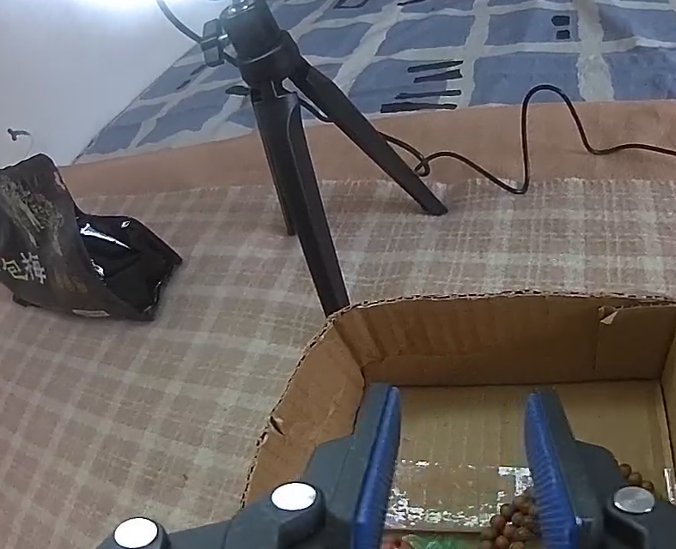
<question>what is distance of the spot at (123, 491) to the camera
I need it in cm. A rough figure will do. Number only.</question>
<answer>30</answer>
<question>Of the spot at (613, 181) and the spot at (468, 99), which one is farther from the camera?</question>
<answer>spot at (468, 99)</answer>
<question>What is the direct line distance between the spot at (123, 491) and the spot at (468, 99)? I need it in cm. A rough figure will do. Number only.</question>
<answer>45</answer>
<question>Distance of the spot at (240, 129) relative to the spot at (103, 106)? I need it in cm. A rough figure will do. Number only.</question>
<answer>40</answer>
<question>Report the depth value at the spot at (560, 200). I need it in cm. A rough figure will do. Number only.</question>
<answer>34</answer>
